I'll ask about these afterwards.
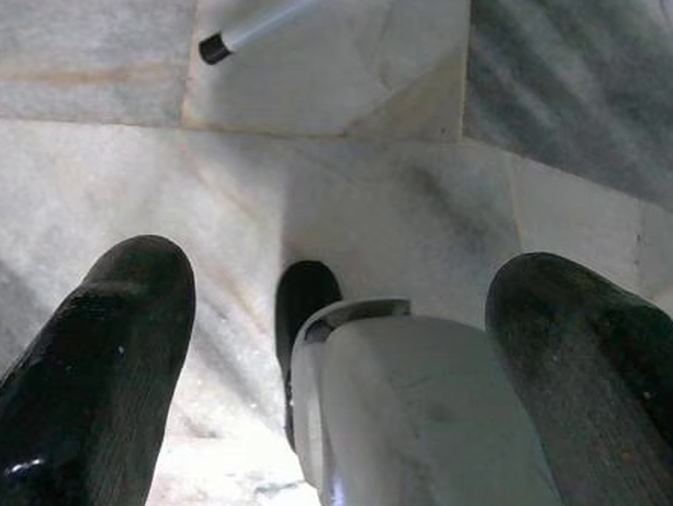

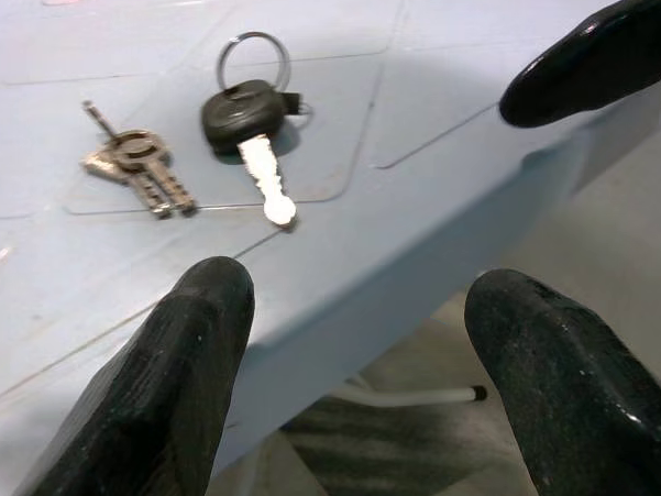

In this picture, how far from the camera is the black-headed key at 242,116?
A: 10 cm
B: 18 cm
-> B: 18 cm
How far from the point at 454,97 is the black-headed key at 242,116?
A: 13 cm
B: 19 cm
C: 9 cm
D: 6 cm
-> C: 9 cm
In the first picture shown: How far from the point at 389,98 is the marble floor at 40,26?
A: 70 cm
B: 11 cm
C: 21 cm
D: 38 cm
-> D: 38 cm
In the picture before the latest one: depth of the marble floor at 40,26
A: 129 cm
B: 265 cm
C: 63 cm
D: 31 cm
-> C: 63 cm
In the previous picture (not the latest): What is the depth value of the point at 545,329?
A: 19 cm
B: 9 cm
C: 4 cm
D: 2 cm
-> B: 9 cm
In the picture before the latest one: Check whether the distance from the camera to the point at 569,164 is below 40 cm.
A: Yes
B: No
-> B: No
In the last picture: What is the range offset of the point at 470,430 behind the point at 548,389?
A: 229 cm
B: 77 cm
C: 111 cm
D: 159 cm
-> B: 77 cm
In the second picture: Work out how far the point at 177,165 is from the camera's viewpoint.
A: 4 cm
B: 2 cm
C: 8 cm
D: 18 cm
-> D: 18 cm
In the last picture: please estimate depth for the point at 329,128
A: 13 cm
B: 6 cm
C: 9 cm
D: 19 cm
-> D: 19 cm
